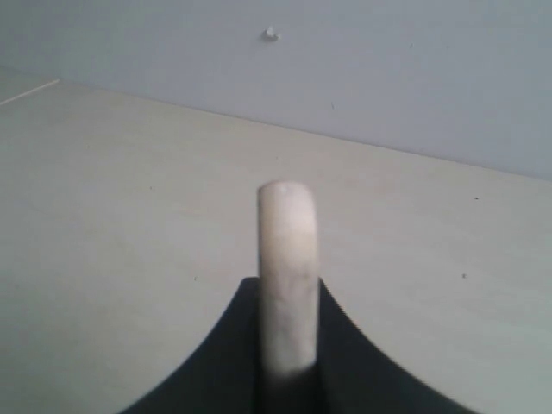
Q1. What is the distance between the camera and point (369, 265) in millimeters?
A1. roughly 367mm

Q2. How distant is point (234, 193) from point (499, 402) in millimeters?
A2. roughly 306mm

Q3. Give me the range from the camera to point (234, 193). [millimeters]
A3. roughly 473mm

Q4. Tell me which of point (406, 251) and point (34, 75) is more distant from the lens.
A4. point (34, 75)

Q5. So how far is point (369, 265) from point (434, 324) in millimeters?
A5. roughly 72mm

